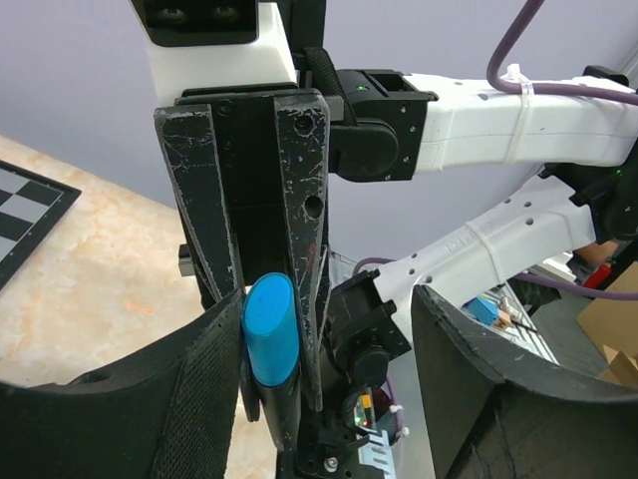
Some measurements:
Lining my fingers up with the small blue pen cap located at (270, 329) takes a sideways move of 2 centimetres left.
